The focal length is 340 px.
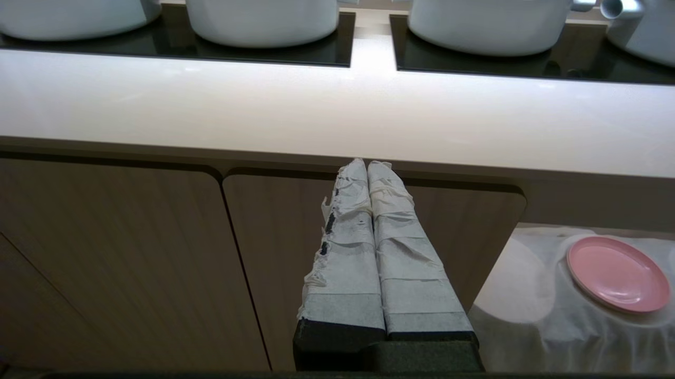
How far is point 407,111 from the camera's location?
0.496 m

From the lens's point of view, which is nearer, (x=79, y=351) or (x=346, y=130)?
(x=346, y=130)

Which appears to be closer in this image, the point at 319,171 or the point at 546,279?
the point at 319,171

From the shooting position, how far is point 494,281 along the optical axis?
0.775 m

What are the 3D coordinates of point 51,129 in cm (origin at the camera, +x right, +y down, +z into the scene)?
(-35.9, -7.9, 43.2)

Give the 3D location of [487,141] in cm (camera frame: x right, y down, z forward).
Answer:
(19.6, -6.5, 44.3)

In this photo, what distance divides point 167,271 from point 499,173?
537 mm

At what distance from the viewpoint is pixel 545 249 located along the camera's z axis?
86.2 cm

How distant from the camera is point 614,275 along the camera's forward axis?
786mm

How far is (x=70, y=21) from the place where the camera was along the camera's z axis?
628mm

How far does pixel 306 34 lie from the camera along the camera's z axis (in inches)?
25.19

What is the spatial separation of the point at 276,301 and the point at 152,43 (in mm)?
545

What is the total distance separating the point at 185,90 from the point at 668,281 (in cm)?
106.1

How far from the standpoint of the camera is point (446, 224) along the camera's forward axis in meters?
0.468

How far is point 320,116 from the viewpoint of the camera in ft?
1.555

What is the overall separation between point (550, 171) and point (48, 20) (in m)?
0.851

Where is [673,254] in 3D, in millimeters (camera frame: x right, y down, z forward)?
(842, 158, 850)

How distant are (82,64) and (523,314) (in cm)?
96.7

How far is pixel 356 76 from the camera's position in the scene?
0.575 metres

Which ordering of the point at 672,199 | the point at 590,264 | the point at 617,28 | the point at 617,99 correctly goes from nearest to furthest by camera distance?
the point at 672,199 < the point at 617,99 < the point at 617,28 < the point at 590,264

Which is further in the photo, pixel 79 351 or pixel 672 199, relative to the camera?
pixel 79 351

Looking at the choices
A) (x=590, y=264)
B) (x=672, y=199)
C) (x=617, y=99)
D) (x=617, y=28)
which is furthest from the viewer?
(x=590, y=264)

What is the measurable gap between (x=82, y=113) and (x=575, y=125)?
2.241 feet
